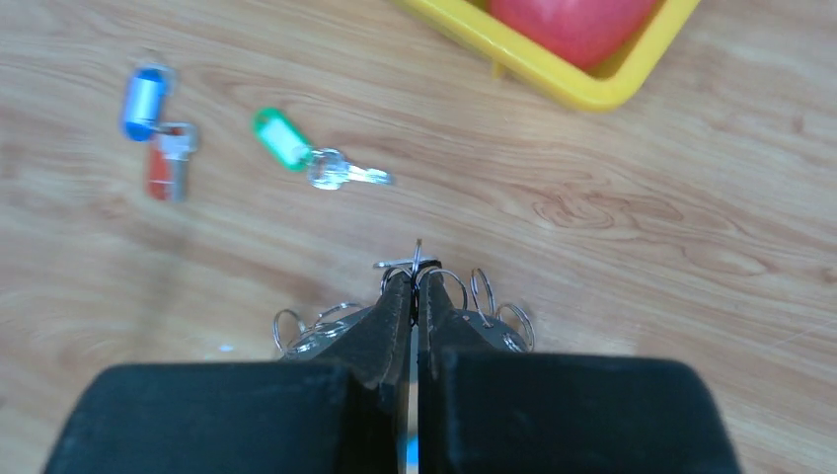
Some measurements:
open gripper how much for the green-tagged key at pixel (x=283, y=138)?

~2.1 cm

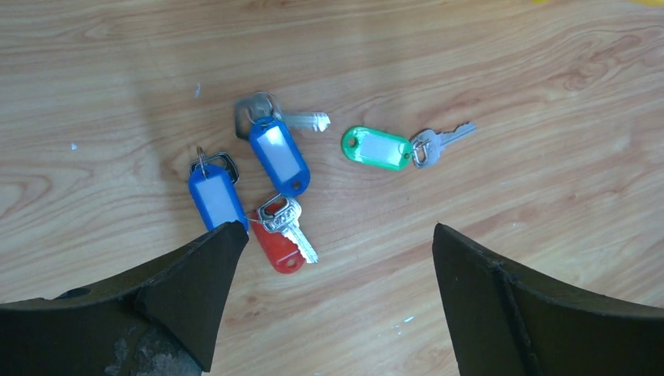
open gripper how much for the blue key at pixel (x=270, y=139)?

~2.1 cm

